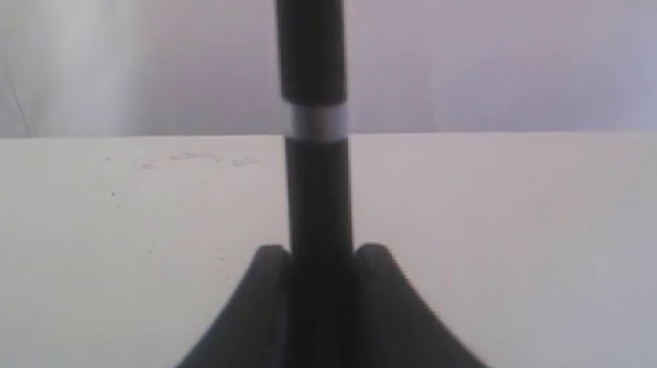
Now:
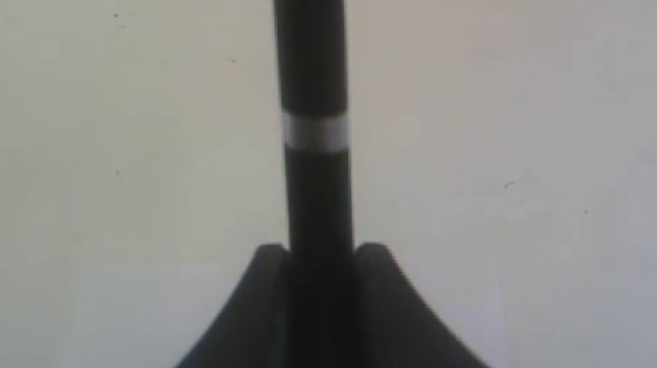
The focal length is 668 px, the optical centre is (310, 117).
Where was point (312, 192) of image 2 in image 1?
moved
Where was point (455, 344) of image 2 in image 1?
on the gripper
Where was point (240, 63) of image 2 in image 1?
[230, 260]
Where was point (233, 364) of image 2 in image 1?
on the gripper
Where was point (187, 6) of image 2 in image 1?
[187, 193]
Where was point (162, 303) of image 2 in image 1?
out of view
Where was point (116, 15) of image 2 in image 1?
[114, 194]
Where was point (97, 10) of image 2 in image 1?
[96, 186]
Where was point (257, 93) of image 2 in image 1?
hidden
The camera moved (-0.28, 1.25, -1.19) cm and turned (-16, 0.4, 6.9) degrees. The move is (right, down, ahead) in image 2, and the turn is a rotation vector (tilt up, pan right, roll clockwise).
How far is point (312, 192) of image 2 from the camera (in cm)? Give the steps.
In image 1: it moved, so can't triangulate
Estimated depth ≈ 9.8 cm
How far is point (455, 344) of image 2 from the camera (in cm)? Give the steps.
In image 1: it moves with the camera, so can't triangulate
Estimated depth ≈ 8.3 cm
